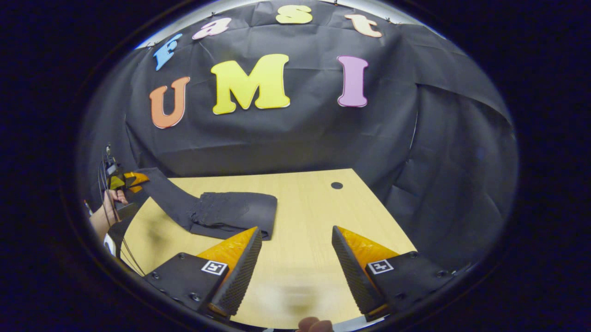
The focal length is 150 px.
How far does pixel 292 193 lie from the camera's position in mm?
584

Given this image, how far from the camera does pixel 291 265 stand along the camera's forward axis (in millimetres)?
296

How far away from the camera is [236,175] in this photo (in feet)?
2.370

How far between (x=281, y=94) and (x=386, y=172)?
762 millimetres

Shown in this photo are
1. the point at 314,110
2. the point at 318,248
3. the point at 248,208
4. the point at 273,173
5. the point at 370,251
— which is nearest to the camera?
the point at 370,251

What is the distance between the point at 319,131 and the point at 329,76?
0.958 ft

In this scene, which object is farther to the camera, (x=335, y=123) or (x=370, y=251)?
(x=335, y=123)

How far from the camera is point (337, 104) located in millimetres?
575

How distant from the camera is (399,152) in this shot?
2.366 feet

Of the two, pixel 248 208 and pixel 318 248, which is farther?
pixel 248 208

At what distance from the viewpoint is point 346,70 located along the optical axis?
0.487m

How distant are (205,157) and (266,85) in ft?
1.595

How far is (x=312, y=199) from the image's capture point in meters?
0.543

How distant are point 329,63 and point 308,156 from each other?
51.9 centimetres

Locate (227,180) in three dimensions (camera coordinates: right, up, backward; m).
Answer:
(-0.341, -0.062, -0.674)

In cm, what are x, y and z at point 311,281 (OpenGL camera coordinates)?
(3.6, -29.6, -25.0)

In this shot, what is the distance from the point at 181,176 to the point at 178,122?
0.376 metres

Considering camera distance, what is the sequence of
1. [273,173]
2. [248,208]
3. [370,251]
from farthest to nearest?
1. [273,173]
2. [248,208]
3. [370,251]

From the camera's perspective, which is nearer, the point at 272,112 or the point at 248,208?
the point at 248,208

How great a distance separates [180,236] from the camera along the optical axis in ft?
1.090

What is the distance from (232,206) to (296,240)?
0.240m

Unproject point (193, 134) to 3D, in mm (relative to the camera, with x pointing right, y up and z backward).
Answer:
(-504, 195, -575)

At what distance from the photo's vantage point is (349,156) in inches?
29.48
